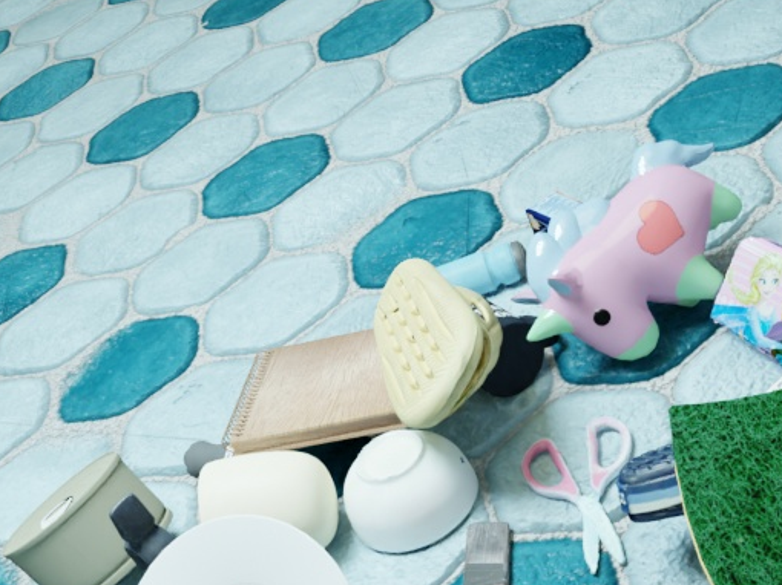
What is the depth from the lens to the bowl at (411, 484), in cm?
117.7
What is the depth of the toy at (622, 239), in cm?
122.5
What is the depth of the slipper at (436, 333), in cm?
119.4
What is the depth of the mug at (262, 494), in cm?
118.7
